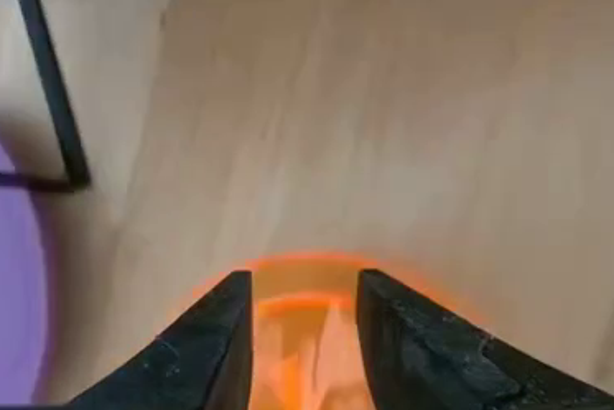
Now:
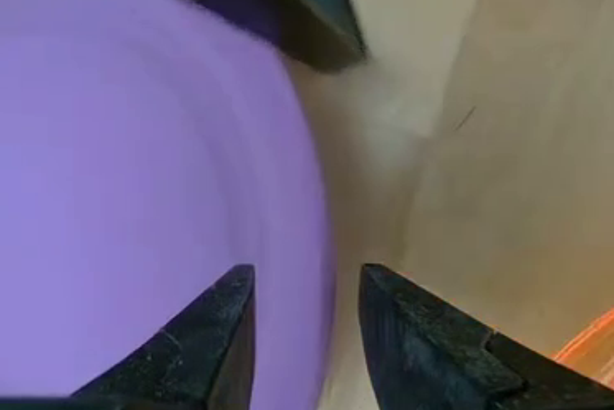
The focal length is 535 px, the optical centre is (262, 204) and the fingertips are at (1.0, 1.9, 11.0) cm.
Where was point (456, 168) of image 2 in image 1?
[138, 244]
